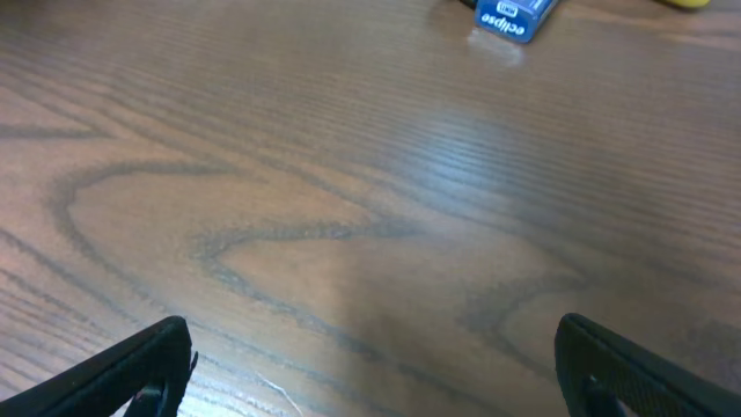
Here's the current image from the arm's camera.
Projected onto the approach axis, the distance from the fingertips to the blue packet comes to 189 millimeters.
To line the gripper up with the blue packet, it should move 89 millimeters right and 82 millimeters up.
